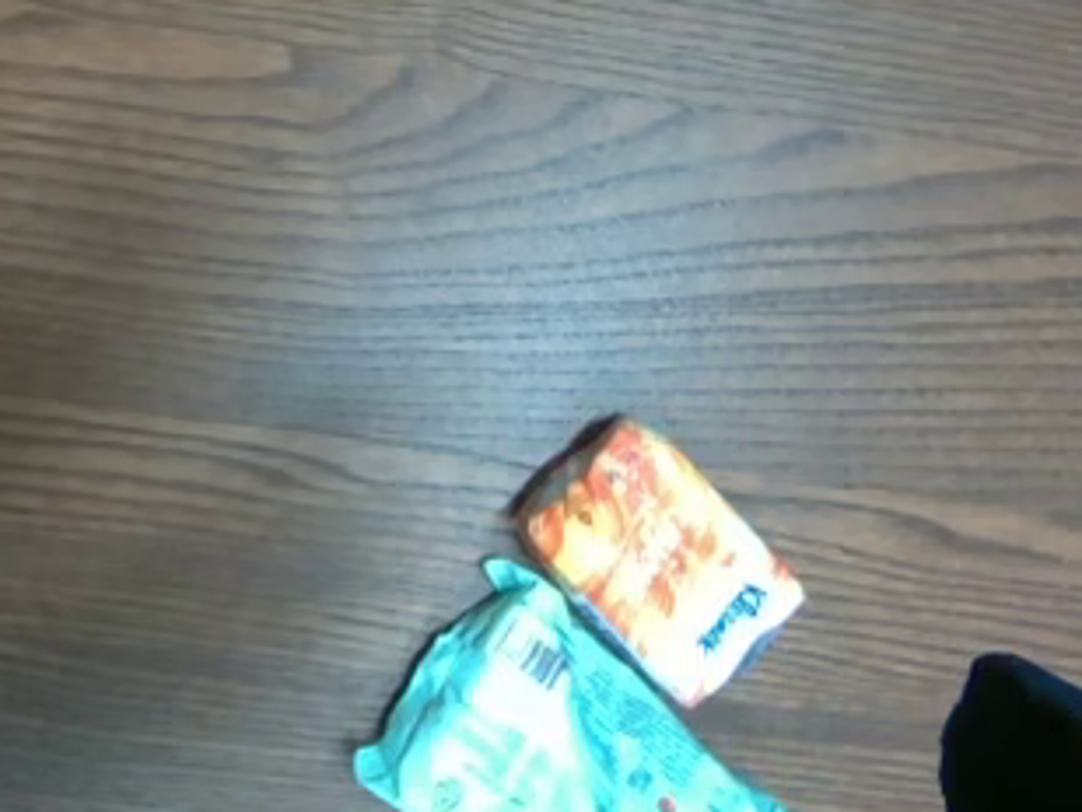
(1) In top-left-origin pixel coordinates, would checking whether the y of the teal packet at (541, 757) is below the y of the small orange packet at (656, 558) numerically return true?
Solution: no
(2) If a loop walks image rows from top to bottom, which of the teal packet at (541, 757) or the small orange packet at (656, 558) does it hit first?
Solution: the small orange packet
